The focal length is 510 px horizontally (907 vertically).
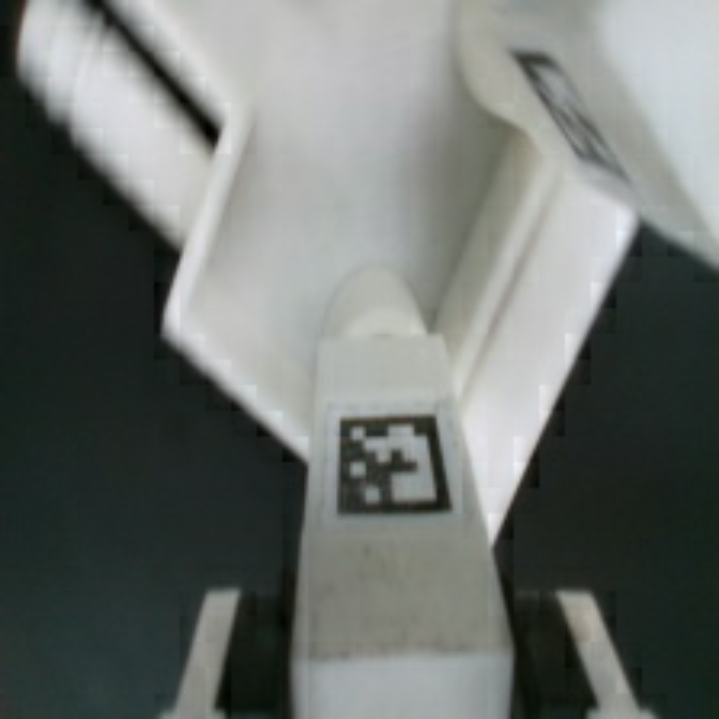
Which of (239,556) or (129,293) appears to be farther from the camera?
(239,556)

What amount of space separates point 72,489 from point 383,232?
109mm

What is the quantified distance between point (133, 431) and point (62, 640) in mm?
52

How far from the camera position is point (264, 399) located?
13.3 cm

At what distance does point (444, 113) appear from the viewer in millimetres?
150

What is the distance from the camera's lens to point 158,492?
0.165m

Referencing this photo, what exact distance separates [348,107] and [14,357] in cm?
10.9

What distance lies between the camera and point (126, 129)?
0.127 m

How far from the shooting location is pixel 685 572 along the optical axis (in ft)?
0.619

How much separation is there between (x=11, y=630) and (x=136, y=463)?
0.186 ft

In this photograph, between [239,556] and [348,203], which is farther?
[239,556]

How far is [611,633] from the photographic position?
0.625ft

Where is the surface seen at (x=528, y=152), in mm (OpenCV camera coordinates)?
(44, -31, 138)

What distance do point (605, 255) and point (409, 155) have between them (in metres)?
0.056

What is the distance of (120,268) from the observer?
0.150 metres

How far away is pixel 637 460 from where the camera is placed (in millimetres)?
178

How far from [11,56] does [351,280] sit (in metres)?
0.099

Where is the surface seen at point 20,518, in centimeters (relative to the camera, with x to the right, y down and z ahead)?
(-11.0, 3.0, 16.3)

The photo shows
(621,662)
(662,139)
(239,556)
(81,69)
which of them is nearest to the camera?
(662,139)

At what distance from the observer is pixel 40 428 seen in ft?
0.517

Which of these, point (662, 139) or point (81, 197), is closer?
point (662, 139)

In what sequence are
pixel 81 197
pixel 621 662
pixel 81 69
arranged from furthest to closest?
pixel 621 662 → pixel 81 197 → pixel 81 69

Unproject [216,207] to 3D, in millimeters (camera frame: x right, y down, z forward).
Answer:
(-37, -21, 128)
